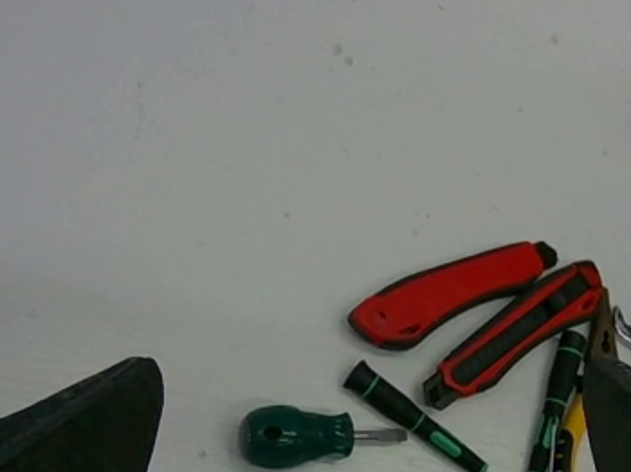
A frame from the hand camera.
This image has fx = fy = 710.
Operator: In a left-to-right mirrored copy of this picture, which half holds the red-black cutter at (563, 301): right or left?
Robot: Left.
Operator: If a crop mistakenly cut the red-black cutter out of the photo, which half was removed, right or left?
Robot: Right.
